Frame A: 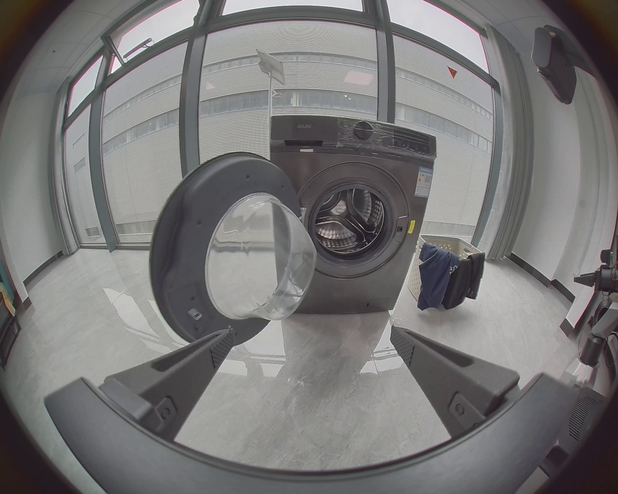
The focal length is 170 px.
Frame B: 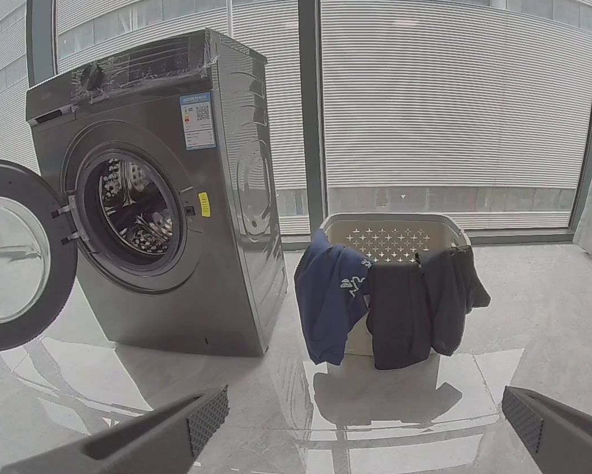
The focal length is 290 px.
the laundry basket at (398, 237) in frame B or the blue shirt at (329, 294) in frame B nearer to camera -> The blue shirt
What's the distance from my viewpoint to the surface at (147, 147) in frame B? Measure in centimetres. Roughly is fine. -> 63 centimeters
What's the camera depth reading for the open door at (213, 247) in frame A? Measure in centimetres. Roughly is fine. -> 26 centimeters
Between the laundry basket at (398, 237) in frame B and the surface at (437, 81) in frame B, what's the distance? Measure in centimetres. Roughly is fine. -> 80 centimeters
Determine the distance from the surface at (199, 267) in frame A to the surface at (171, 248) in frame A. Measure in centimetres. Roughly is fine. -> 5 centimeters
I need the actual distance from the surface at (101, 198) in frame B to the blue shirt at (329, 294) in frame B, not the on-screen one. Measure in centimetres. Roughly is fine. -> 70 centimeters
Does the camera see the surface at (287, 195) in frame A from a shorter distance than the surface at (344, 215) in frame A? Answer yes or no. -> Yes
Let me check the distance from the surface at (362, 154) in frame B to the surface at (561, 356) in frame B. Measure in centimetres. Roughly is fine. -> 113 centimeters
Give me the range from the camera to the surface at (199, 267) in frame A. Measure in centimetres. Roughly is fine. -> 24 centimeters
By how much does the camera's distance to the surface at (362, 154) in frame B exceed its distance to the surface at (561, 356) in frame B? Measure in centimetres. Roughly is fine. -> 69 centimeters
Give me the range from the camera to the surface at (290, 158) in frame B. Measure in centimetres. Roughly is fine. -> 134 centimeters
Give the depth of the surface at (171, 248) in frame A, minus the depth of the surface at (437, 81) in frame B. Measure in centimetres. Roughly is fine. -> -90 centimeters
